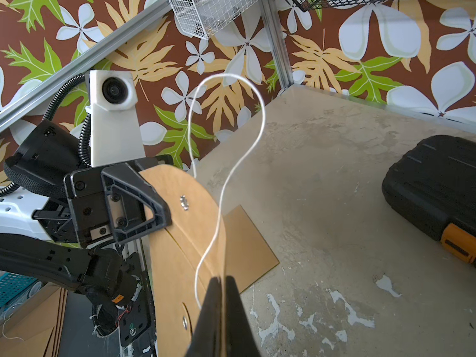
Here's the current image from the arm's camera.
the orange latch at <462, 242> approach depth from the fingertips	15.3 centimeters
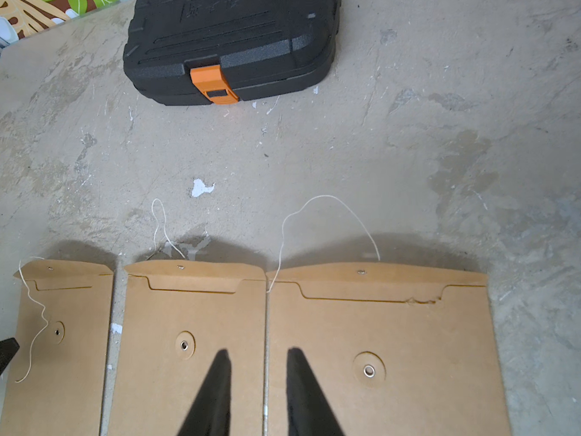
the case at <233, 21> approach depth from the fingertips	27.6 centimeters
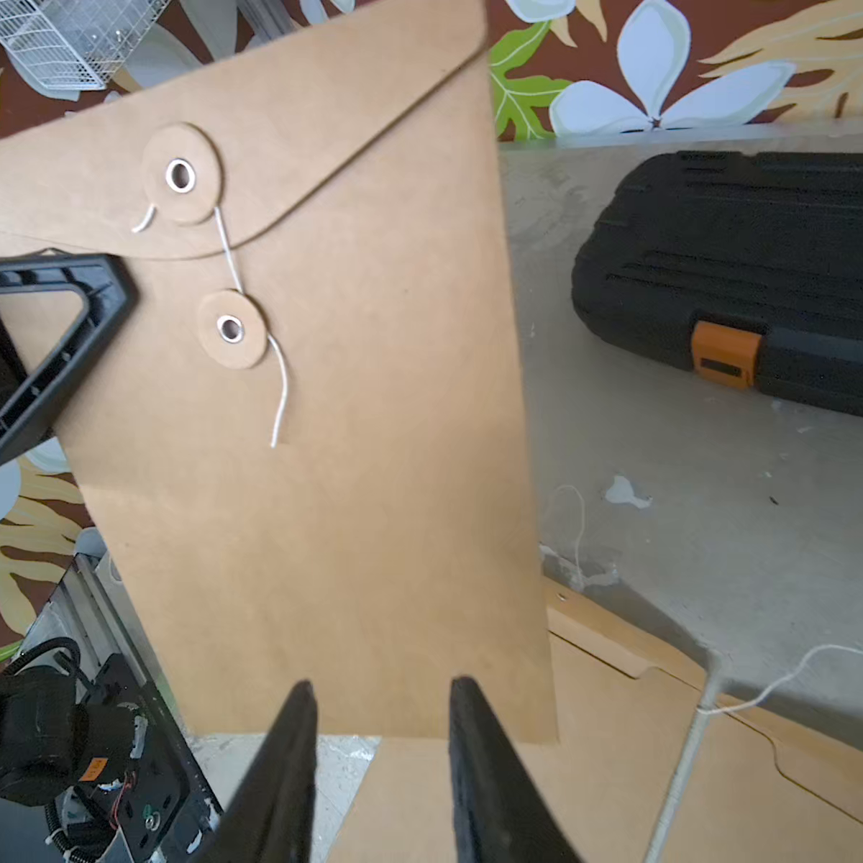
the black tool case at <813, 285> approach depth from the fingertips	23.6 centimeters
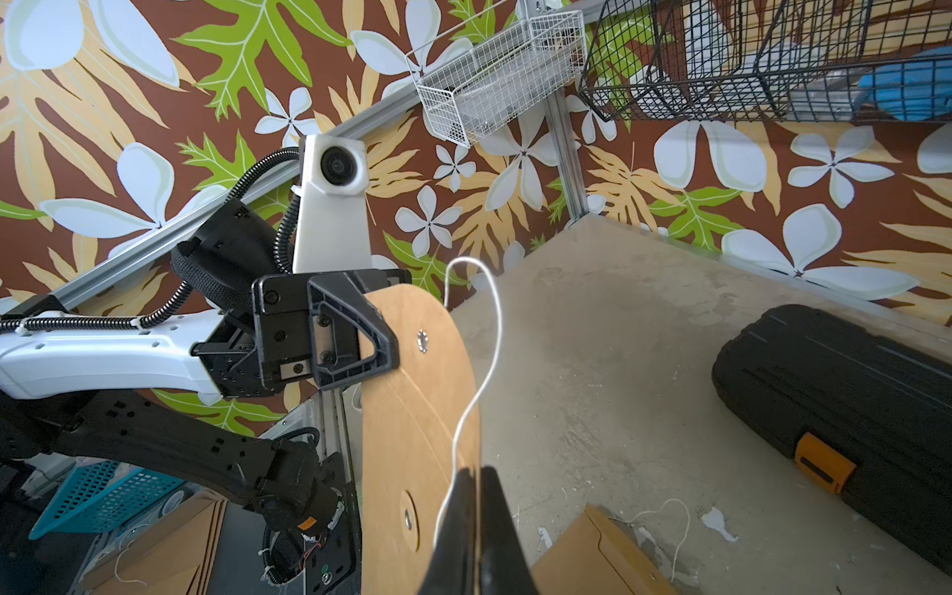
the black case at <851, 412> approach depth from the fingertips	17.2 centimeters
